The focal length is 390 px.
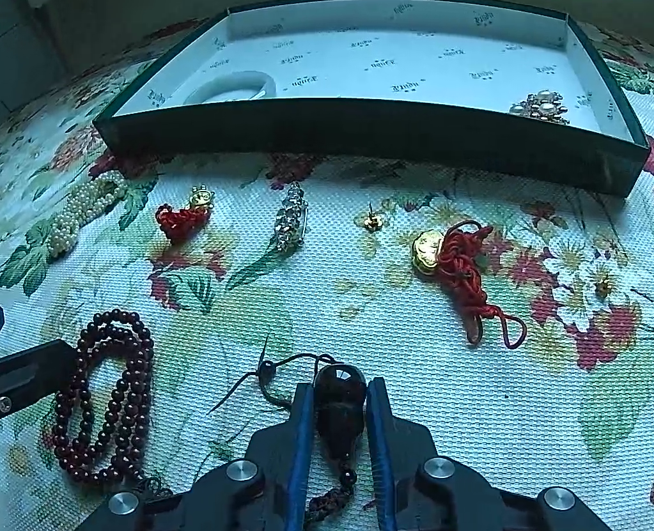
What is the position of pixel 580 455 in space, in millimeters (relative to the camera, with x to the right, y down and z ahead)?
(85, 62, 99)

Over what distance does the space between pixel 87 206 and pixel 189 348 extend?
134 millimetres

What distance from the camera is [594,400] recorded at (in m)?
0.109

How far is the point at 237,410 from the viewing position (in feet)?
0.428

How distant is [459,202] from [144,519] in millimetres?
168

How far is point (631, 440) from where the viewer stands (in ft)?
0.316

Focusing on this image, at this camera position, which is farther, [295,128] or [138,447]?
[295,128]

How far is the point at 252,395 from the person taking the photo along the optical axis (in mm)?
133

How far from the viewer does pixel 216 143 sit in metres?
0.218

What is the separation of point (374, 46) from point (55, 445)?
0.336 meters

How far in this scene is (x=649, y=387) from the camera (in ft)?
0.346

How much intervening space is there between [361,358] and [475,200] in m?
0.092

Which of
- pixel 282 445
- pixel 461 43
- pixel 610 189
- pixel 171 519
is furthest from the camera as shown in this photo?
pixel 461 43

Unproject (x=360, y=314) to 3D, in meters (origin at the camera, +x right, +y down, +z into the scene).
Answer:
(0.013, 0.018, 0.146)

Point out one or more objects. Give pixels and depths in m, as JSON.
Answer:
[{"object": "gold ear stud", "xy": [369, 220], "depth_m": 0.169}, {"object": "dark pendant", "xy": [337, 402], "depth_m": 0.112}]

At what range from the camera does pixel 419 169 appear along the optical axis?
0.618ft

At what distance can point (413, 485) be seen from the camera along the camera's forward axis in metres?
0.069

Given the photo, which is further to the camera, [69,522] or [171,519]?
[69,522]
